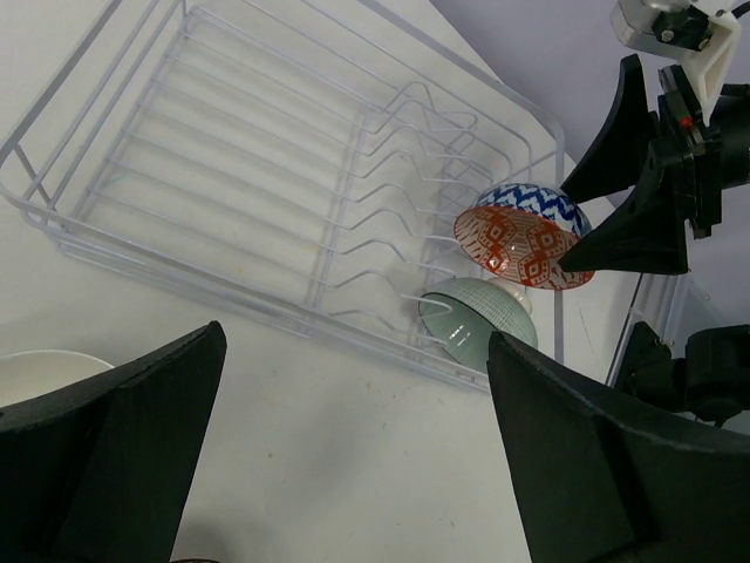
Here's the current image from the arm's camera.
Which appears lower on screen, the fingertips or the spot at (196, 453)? the spot at (196, 453)
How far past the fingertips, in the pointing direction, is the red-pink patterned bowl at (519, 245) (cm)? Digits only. 16.6
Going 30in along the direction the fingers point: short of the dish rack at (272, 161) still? nope
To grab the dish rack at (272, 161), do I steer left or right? left
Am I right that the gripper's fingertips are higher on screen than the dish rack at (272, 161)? nope
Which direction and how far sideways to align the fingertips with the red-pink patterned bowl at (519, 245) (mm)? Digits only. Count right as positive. 116
